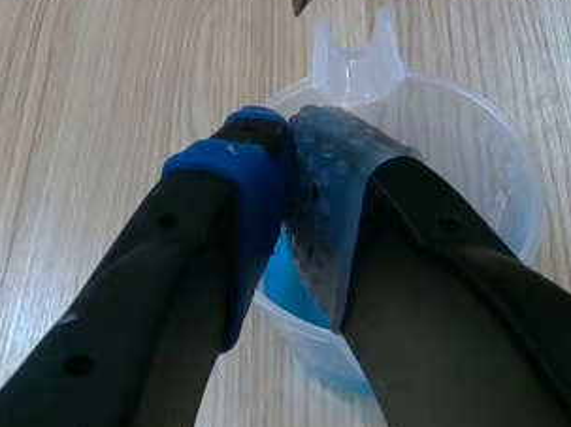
Query: Let me know the depth of point (125, 179).
(A) 6.2 cm
(B) 19.2 cm
(C) 33.8 cm
(D) 10.9 cm
Result: C
Query: In this image, is point (453, 254) over 4 cm away from the camera?
(A) No
(B) Yes
Result: B
Query: Is point (98, 347) out past 9 cm from the camera?
(A) No
(B) Yes
Result: A
Query: Let me check the distance from point (125, 179) to point (375, 320).
(A) 41.1 cm
(B) 16.7 cm
(C) 26.2 cm
Result: C
Query: Measure how far point (166, 12) and point (453, 254) are from each other.
(A) 14.5 cm
(B) 34.4 cm
(C) 22.4 cm
Result: B
Query: Depth check: is point (375, 320) in front of point (130, 104) from the camera's point of view?
(A) No
(B) Yes
Result: B
Query: In this image, which is closer: point (196, 358) or point (166, 12)?
(A) point (166, 12)
(B) point (196, 358)
Result: B
